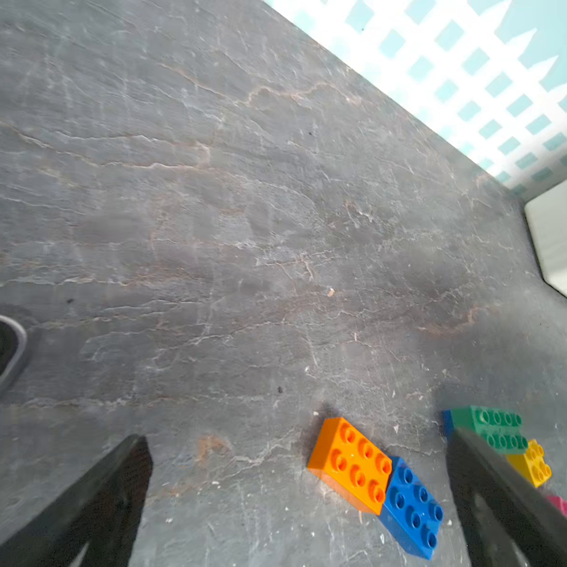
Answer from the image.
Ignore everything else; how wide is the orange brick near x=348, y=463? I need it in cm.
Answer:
3.5 centimeters.
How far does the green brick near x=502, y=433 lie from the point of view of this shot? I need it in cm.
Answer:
25.2 centimeters.
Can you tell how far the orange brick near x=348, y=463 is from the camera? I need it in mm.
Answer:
191 millimeters.
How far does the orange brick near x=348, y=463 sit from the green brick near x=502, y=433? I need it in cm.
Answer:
14.7 centimeters.
